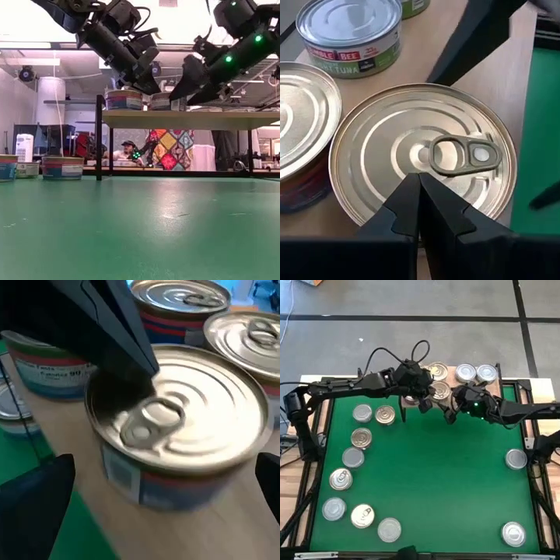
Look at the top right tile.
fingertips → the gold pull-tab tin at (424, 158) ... 1 inch
